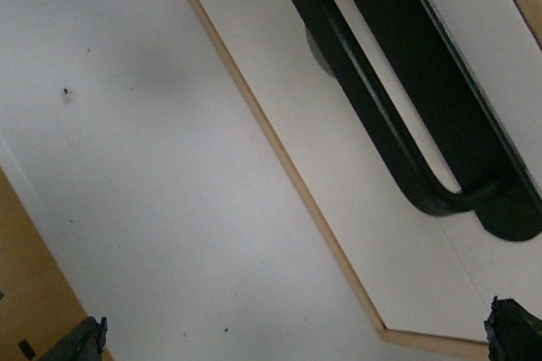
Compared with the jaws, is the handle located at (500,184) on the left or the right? Easy: right.
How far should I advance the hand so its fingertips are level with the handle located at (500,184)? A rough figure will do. The handle located at (500,184) is 7 centimetres ahead.
